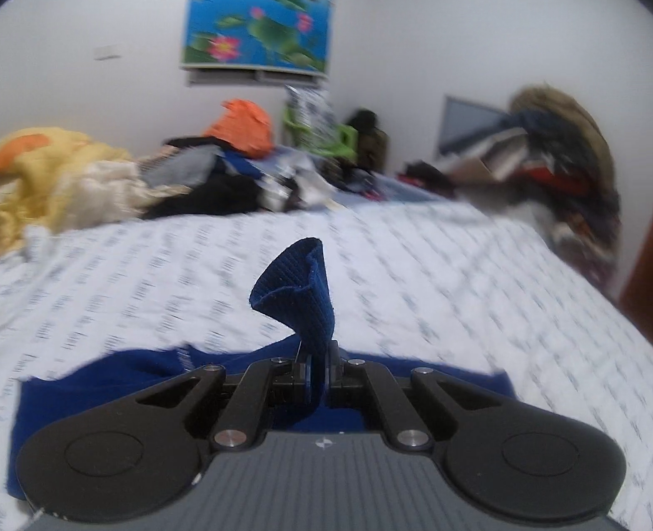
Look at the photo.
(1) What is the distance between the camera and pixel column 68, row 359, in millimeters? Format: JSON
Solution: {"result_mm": 255}
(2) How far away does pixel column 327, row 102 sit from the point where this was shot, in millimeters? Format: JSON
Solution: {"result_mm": 2288}
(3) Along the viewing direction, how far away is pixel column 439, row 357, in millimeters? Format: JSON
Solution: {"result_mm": 333}
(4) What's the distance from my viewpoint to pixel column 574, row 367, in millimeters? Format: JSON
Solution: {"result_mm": 315}
